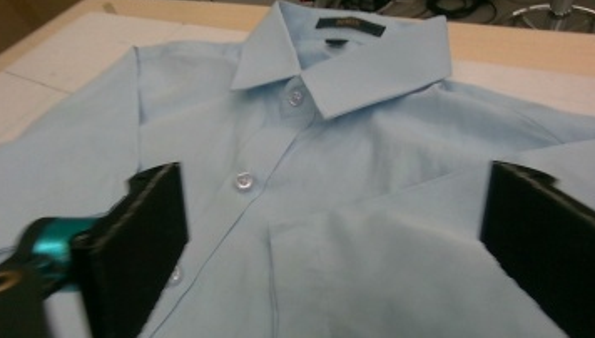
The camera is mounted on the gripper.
> So how far away from us is the point at (244, 308) in this picture? I need it in cm.
17.5 cm
> Give me the difference in range between the point at (325, 69) and the point at (134, 275), the first being farther. I need it in cm.
15.9 cm
> How much further from the camera does the point at (552, 12) appear to be than the point at (188, 97)? I need it in cm.
66.7 cm
> does the point at (96, 290) exceed 10 cm in distance from the camera
no
